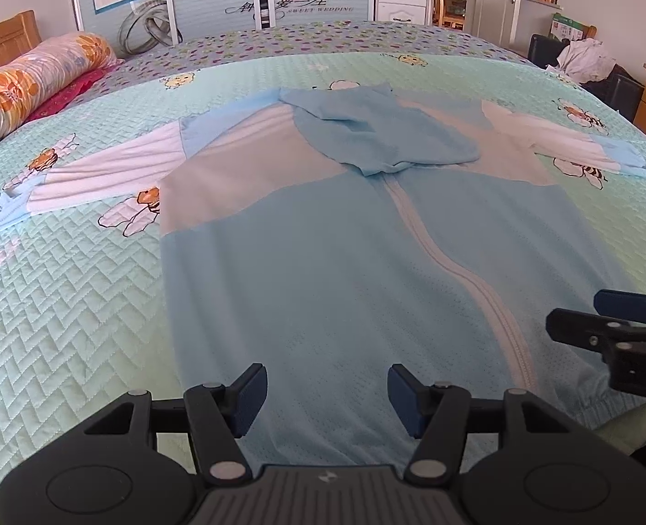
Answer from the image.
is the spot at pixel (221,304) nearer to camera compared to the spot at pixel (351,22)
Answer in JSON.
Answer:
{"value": true}
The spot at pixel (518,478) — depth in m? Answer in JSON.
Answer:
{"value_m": 0.048}
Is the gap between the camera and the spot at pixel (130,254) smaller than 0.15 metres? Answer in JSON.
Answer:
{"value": false}
